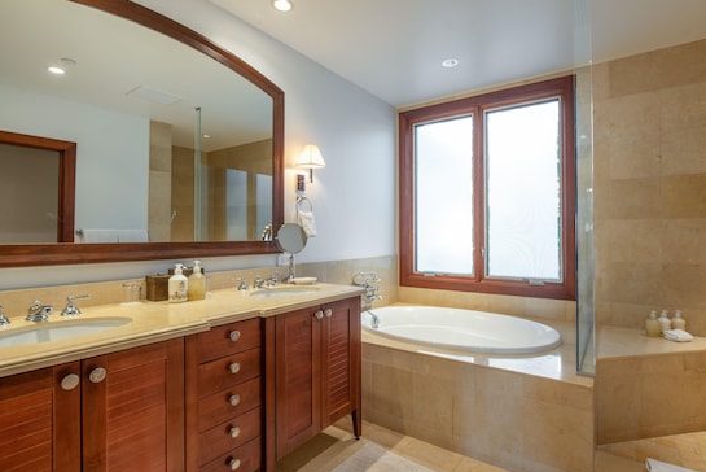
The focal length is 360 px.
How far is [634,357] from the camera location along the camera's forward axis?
2050 mm

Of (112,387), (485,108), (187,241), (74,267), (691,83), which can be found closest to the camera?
(112,387)

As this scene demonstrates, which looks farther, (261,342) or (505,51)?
(505,51)

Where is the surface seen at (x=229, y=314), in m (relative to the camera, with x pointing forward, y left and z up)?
(1.41, 0.47, -0.30)

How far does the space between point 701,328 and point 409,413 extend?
2019mm

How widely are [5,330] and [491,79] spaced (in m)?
3.23

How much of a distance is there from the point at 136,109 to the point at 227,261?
0.86 m

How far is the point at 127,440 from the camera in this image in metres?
1.13

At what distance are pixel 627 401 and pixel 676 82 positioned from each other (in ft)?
6.95

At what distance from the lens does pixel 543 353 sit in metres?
2.07

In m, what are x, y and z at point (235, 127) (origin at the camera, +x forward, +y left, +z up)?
(2.13, 0.68, 0.63)

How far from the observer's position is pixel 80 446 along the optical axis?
104 cm

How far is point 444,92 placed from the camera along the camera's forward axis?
10.5ft

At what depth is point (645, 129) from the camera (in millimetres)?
2490

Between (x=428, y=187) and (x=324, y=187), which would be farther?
(x=428, y=187)

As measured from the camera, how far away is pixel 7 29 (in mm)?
1395

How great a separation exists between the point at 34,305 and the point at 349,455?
159 cm

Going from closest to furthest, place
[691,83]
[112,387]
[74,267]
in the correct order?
1. [112,387]
2. [74,267]
3. [691,83]

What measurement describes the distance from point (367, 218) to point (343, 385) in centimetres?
156

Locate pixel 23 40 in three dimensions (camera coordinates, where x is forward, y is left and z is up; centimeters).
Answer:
(143, 124, 74)

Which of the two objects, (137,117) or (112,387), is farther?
(137,117)

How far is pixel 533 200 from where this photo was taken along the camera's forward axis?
9.61ft

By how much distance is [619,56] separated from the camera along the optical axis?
2544 mm
